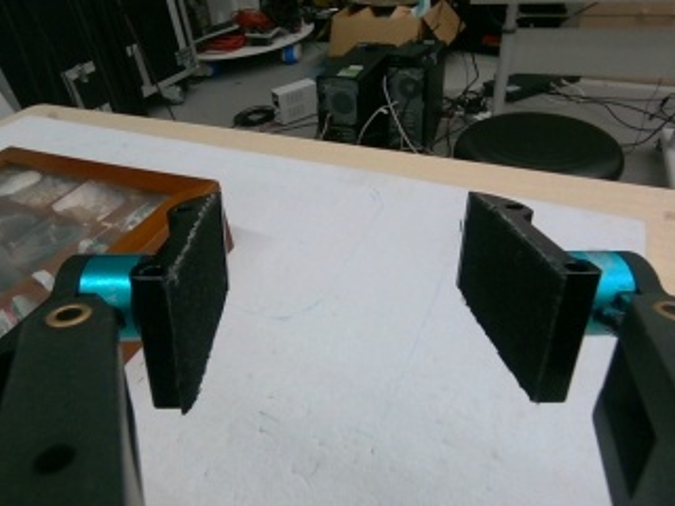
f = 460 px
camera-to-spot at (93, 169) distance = 1.2 ft
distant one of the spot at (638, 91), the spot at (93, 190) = the spot at (638, 91)
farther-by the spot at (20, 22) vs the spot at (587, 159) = 2.3 ft
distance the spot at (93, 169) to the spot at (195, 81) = 8.6 ft
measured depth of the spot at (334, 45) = 8.4 ft
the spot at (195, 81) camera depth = 8.9 ft
